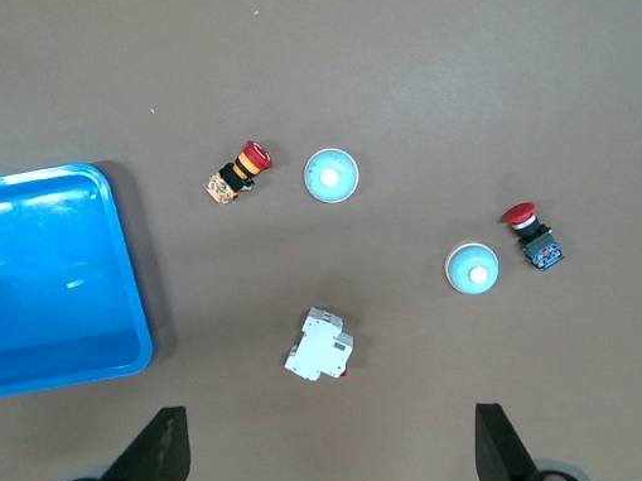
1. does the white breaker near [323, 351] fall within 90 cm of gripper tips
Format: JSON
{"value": true}
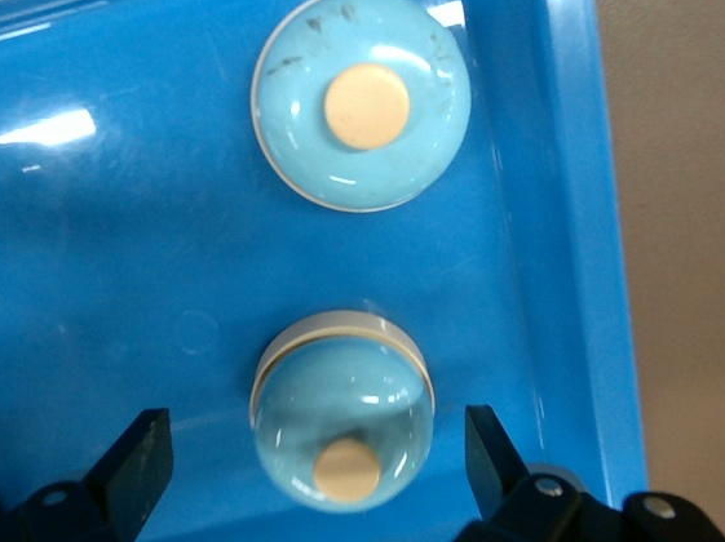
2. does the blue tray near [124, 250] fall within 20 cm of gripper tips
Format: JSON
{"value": true}
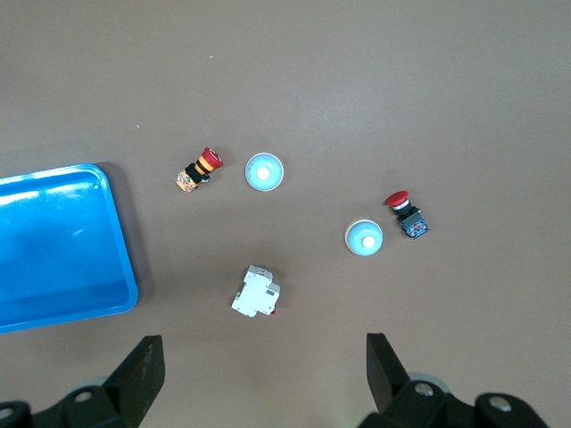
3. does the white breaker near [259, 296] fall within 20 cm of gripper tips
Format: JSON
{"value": false}
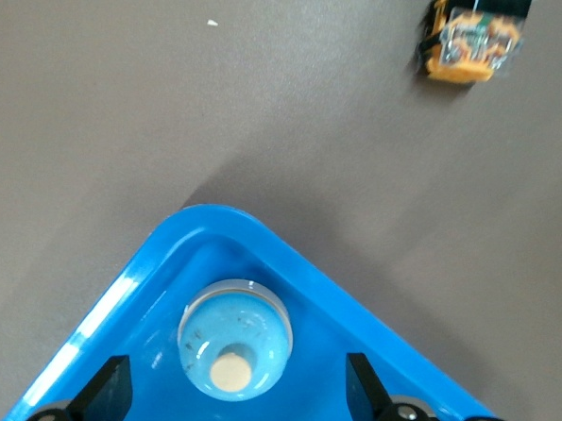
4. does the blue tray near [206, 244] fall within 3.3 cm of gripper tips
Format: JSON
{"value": false}
